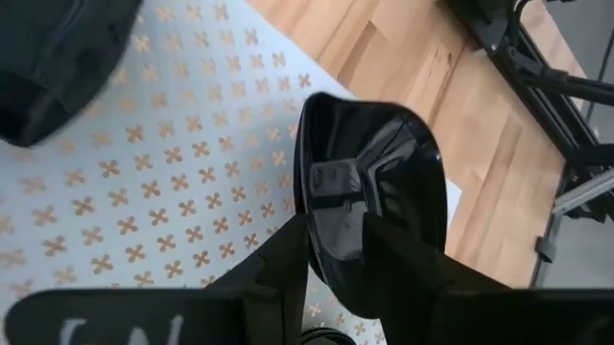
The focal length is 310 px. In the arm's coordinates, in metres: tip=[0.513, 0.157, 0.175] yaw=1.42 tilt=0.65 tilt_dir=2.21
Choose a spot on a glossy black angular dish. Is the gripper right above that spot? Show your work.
Glossy black angular dish: pixel (369, 167)
Where the gripper would land: (312, 226)
Gap right in the picture ≈ 0.029 m
Gap up in the picture ≈ 0.026 m
Picture right, in the arm's axes = (cos(yaw), sin(yaw)) = (cos(1.42), sin(1.42)) = (0.150, 0.989)
Picture up, in the arm's axes = (-sin(yaw), cos(yaw)) = (-0.989, 0.150)
Move = gap right × picture right + gap up × picture up = 0.029 × (0.150, 0.989) + 0.026 × (-0.989, 0.150) = (-0.021, 0.033) m
Target = tip + move = (0.513, 0.157) + (-0.021, 0.033) = (0.492, 0.190) m
Distance to move = √((-0.021)² + 0.033²) = 0.039 m
Lined up (within 0.02 m)? 0.039 ≥ 0.02, so no
